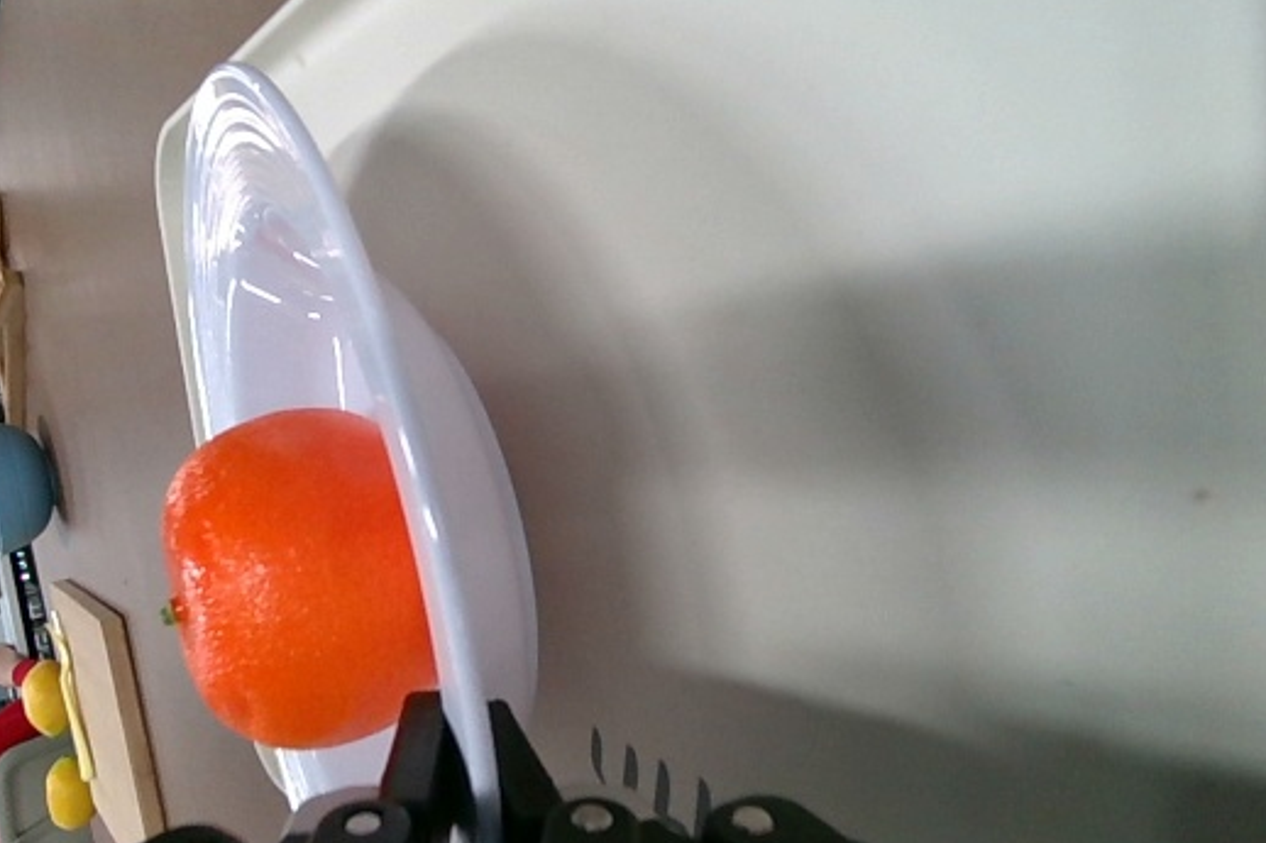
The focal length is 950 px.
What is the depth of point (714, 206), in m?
0.15
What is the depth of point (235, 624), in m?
0.18
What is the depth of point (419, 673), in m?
0.19
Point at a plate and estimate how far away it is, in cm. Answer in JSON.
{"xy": [296, 323], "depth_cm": 25.7}
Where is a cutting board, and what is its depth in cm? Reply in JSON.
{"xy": [128, 800], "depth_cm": 75.8}
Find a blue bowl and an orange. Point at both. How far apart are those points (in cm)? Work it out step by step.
Blue bowl: at (15, 467), depth ≈ 89.5 cm
Orange: at (296, 609), depth ≈ 18.1 cm
Gap across the image ≈ 44.8 cm
Depth gap = 89.5 - 18.1 = 71.4 cm
Total distance = √(gap across the image² + depth gap²) = √(44.8² + 71.4²) = 84.3 cm
